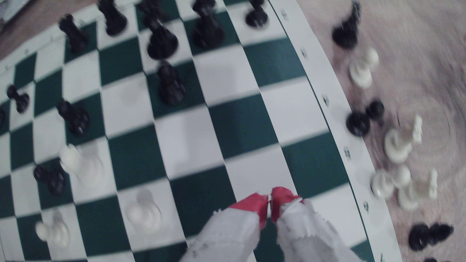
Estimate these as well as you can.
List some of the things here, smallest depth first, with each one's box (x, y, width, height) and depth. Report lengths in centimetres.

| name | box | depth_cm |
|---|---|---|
| white chess piece | [35, 221, 35, 27] | 15.1 |
| white chess piece | [126, 201, 36, 33] | 16.0 |
| black chess piece | [408, 224, 21, 27] | 16.4 |
| black chess piece | [33, 165, 33, 31] | 16.8 |
| white chess piece | [59, 144, 45, 43] | 16.9 |
| white chess piece | [398, 169, 40, 41] | 17.1 |
| black chess piece | [366, 99, 19, 22] | 17.4 |
| black chess piece | [57, 101, 33, 35] | 17.7 |
| white chess piece | [384, 114, 38, 50] | 18.1 |
| black chess piece | [7, 85, 23, 29] | 18.3 |
| white chess piece | [371, 165, 40, 34] | 18.3 |
| black chess piece | [346, 111, 24, 26] | 18.9 |
| black chess piece | [157, 62, 29, 44] | 19.0 |
| black chess piece | [59, 14, 30, 39] | 19.7 |
| black chess piece | [192, 0, 33, 49] | 19.8 |
| green and white chessboard | [0, 0, 401, 262] | 19.9 |
| black chess piece | [97, 0, 30, 36] | 20.0 |
| white chess piece | [349, 48, 30, 41] | 20.4 |
| black chess piece | [332, 0, 28, 49] | 20.9 |
| black chess piece | [246, 0, 22, 28] | 20.9 |

